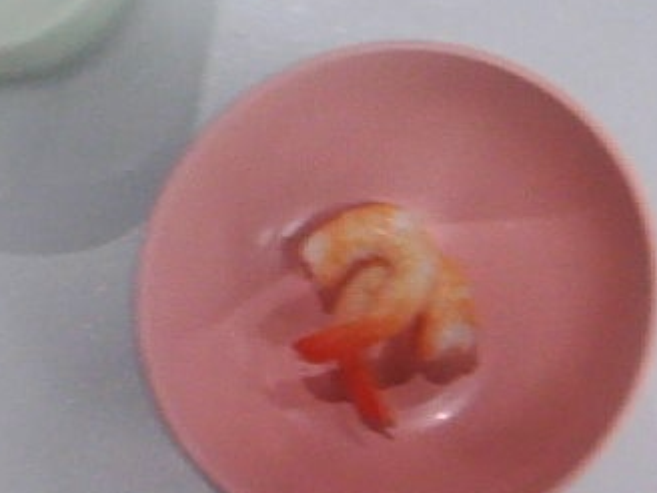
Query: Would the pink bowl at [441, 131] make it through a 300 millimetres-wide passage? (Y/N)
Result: Y
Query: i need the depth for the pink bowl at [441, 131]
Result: about 11.3 inches
